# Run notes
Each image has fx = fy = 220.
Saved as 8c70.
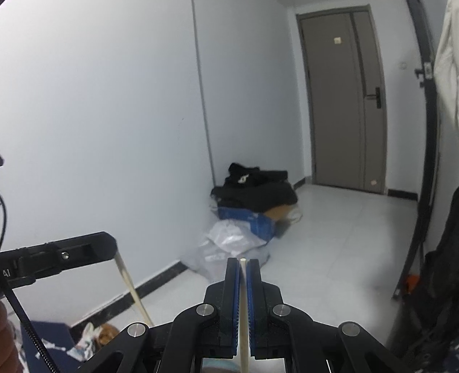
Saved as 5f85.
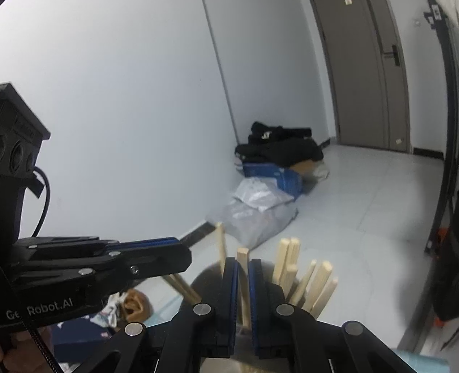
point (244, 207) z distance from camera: 4.0 ft.
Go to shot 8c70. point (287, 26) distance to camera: 6.2 ft.
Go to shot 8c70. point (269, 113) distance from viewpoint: 6.0 ft.
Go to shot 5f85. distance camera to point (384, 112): 5.7 ft.
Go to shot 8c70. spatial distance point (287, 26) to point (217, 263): 7.8 ft.
